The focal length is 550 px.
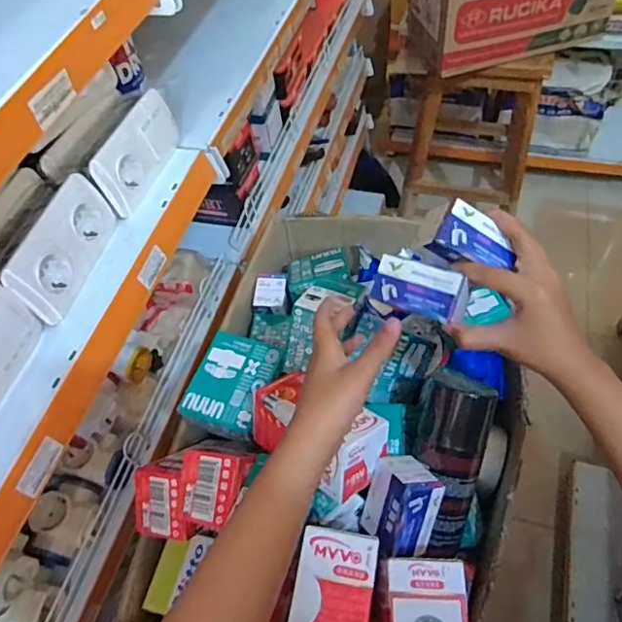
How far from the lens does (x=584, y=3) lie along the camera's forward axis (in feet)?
4.28

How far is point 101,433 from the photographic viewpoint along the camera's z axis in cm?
65.7

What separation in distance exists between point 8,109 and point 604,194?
227.9 cm

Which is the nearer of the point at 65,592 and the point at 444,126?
the point at 65,592

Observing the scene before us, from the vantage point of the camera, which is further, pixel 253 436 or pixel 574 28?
pixel 574 28

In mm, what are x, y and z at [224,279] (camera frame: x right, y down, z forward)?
(-138, -51, 866)

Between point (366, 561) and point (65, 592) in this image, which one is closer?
point (366, 561)

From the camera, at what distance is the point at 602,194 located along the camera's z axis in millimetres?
2174

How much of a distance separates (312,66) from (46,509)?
966 mm

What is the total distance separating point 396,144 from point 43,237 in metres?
1.92

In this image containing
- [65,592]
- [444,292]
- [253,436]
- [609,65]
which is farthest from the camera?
[609,65]

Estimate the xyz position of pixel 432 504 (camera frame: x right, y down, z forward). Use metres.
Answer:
(0.107, 0.170, 0.483)

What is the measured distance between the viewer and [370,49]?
236.5cm

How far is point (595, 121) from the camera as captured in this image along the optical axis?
1.97 m

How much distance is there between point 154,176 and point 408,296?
38.1 centimetres

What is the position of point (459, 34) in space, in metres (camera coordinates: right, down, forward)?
(0.346, -0.646, 1.267)

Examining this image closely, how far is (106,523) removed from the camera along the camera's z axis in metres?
0.67

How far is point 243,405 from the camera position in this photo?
0.57 meters

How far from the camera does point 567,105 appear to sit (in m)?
1.94

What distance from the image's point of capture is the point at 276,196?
1.00 m

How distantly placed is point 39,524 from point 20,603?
0.08 meters

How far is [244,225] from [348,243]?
213 millimetres

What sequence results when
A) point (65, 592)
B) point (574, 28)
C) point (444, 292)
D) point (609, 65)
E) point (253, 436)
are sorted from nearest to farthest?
point (444, 292) < point (253, 436) < point (65, 592) < point (574, 28) < point (609, 65)
